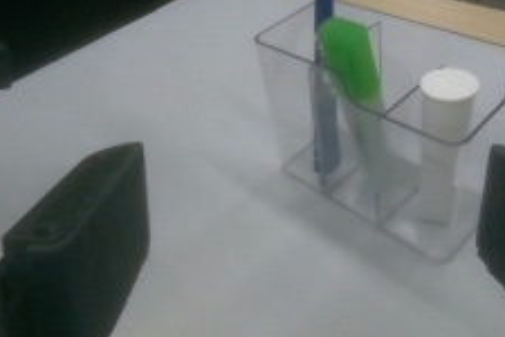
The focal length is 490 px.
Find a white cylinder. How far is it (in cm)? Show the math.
Pixel: (450, 86)
Endpoints: (424, 211), (453, 70)
Span in pixels = √((453 - 424)² + (211 - 70)²) = 144 px
Physical span ≈ 7.0 cm
Distance from the camera = focal length · physical span / span in pixels = 490 · 7.0 / 144 = 23.8 cm
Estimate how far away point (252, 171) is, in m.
0.338
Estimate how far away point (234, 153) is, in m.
0.354
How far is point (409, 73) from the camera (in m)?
0.275
